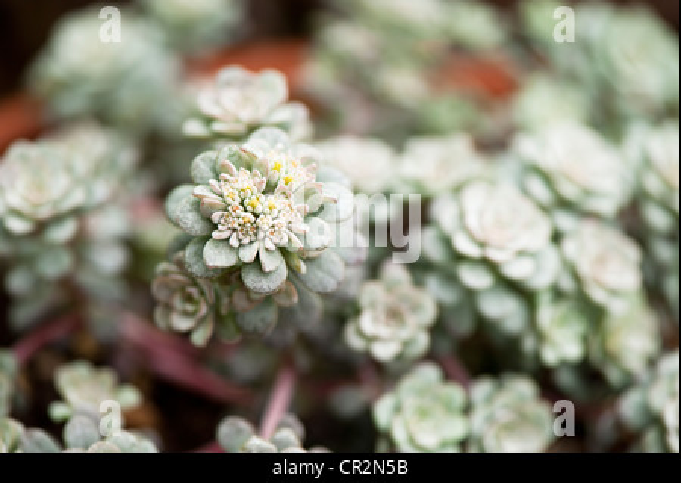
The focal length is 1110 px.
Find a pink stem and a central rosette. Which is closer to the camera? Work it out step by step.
Pink stem: at (179, 364), depth ≈ 22.3 cm
Central rosette: at (254, 211), depth ≈ 16.5 cm
Comparison: 16.5 < 22.3
Closer to the camera: central rosette
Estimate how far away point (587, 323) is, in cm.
20.7
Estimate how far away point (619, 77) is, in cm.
24.4
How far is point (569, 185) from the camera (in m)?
0.207
